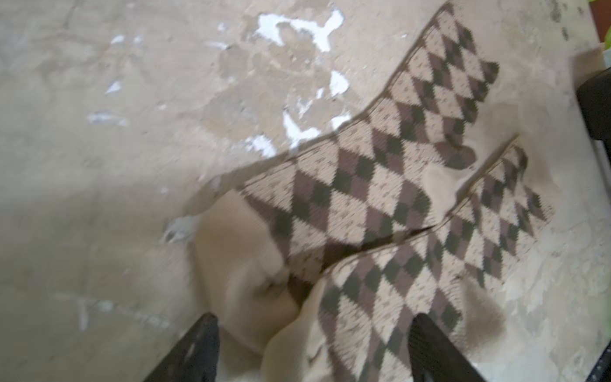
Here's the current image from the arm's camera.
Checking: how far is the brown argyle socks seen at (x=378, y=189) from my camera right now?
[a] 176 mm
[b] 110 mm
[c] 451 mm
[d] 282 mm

[a]

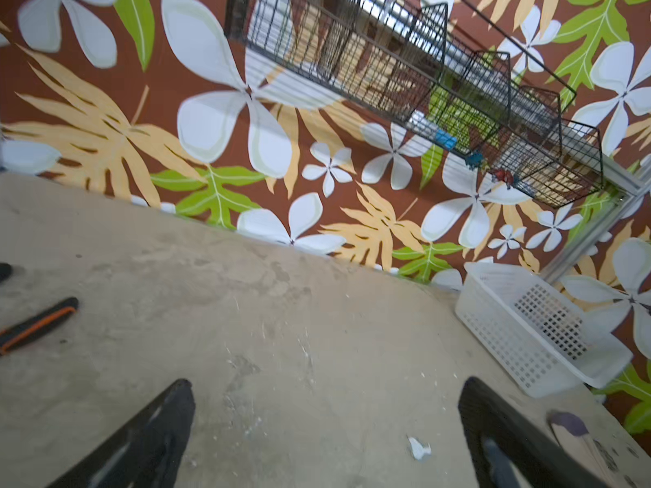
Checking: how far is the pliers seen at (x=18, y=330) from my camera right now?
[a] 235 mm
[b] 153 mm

[a]

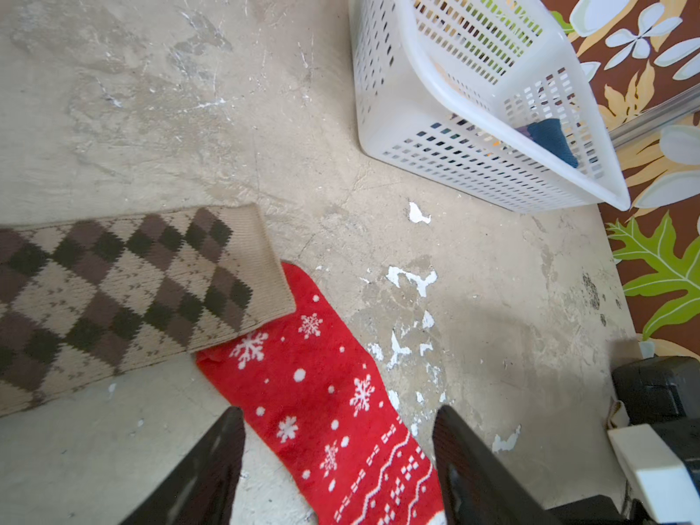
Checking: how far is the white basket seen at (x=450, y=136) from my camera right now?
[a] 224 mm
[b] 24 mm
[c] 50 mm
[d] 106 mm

[a]

